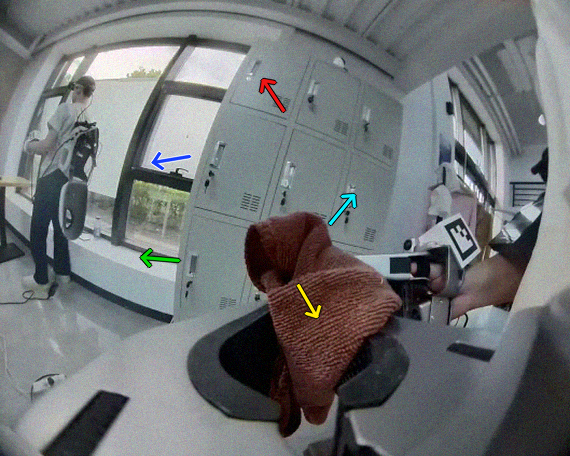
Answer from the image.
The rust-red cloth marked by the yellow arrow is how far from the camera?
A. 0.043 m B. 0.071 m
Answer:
B.
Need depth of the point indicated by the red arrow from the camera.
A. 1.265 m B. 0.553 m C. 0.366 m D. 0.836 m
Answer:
B.
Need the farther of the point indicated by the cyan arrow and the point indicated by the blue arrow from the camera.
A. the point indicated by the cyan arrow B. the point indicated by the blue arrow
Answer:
B.
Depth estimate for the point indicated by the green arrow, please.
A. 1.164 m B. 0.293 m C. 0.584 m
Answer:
A.
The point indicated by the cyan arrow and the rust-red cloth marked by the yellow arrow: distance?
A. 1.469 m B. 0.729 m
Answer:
B.
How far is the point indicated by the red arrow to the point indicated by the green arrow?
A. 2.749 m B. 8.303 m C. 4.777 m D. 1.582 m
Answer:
D.
